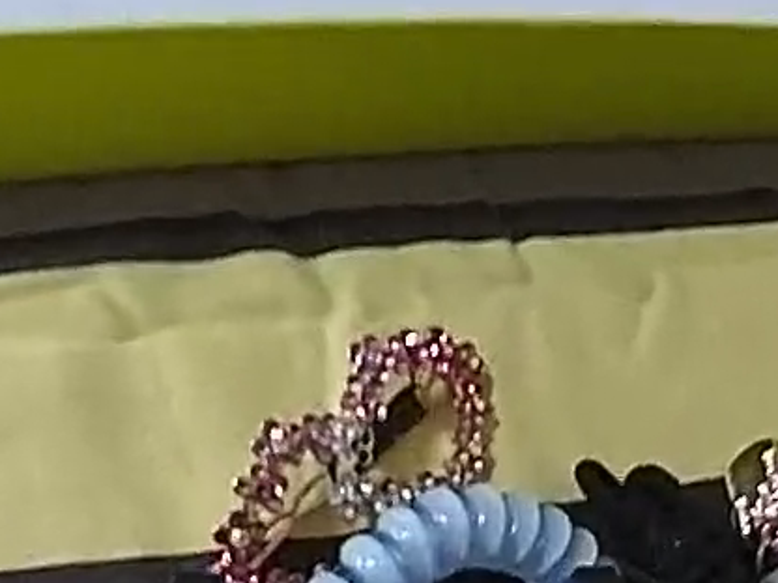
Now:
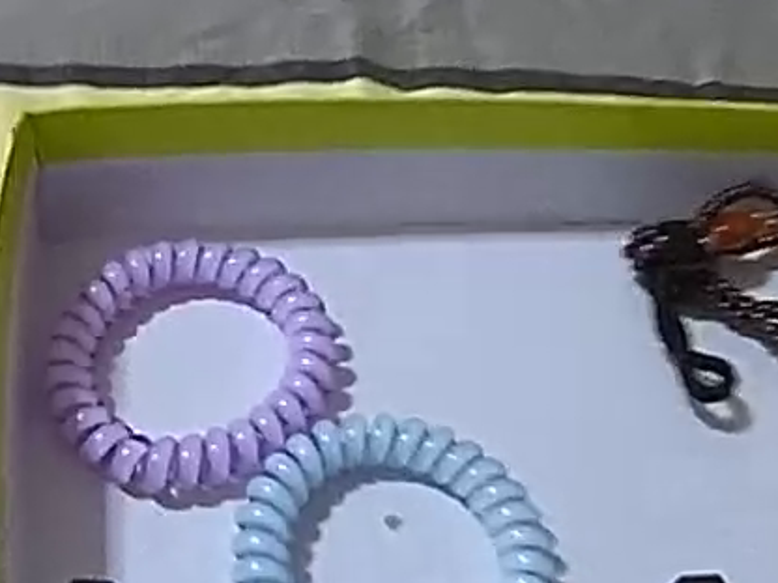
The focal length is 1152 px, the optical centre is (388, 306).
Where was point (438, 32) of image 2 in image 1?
out of view
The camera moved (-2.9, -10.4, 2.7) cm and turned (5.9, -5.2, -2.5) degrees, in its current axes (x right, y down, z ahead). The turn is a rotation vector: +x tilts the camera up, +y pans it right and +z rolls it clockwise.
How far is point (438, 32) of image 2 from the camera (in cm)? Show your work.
Match in image 1: out of view, so can't triangulate
Estimated depth ~ 28.3 cm
